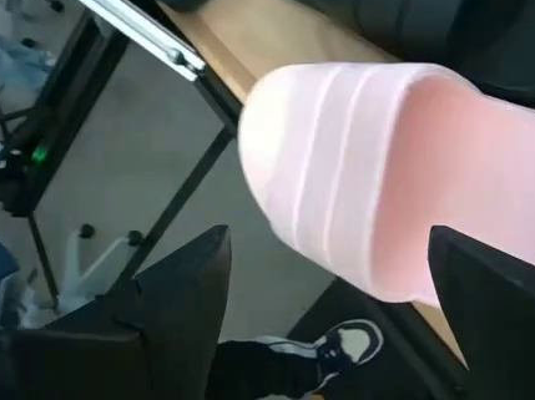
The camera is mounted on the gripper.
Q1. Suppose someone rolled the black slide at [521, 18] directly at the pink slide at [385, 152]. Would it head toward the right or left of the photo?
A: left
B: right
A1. A

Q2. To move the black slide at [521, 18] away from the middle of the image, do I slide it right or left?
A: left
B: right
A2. B

